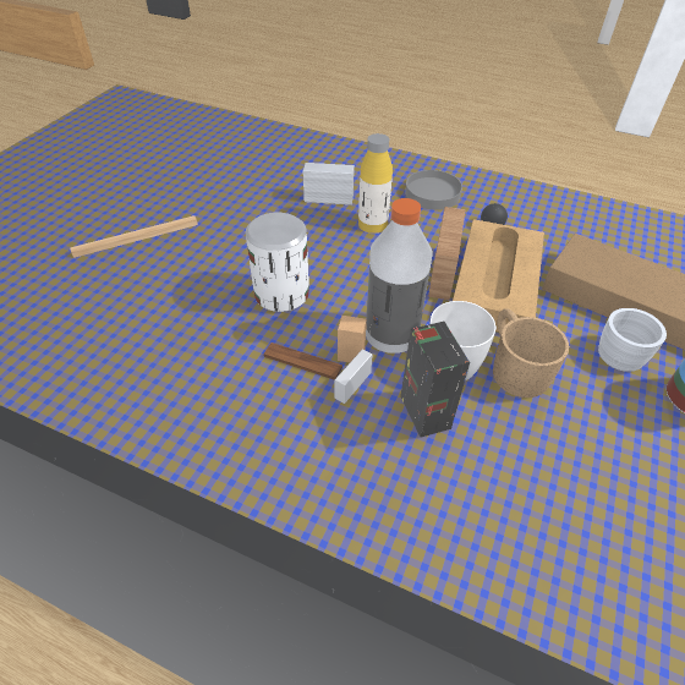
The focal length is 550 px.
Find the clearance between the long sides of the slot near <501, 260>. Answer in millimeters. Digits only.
35
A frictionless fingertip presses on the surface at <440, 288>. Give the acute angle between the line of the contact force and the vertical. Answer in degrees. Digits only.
90
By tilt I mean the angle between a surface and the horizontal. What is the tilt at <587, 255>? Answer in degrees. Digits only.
0
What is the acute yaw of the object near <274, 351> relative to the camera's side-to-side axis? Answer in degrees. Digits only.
22
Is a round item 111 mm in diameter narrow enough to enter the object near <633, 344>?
no
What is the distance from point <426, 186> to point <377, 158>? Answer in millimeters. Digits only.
190
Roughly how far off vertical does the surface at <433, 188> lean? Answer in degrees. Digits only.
90
